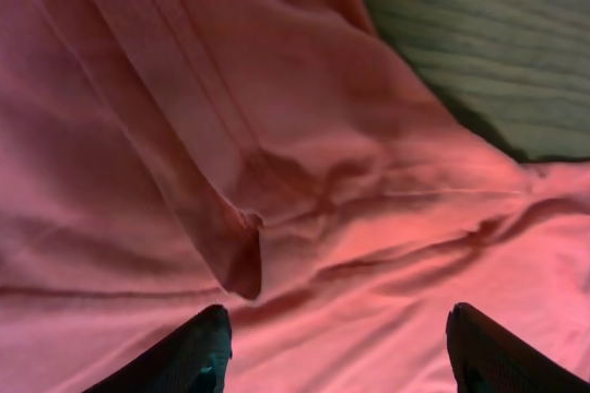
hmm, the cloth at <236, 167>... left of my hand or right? left
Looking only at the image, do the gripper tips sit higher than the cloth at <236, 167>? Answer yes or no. no
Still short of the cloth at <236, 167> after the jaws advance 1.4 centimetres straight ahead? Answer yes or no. yes
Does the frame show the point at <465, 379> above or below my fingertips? below
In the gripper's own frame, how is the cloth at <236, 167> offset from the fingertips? 3.1 centimetres to the left, 3.2 centimetres up and 3.1 centimetres forward
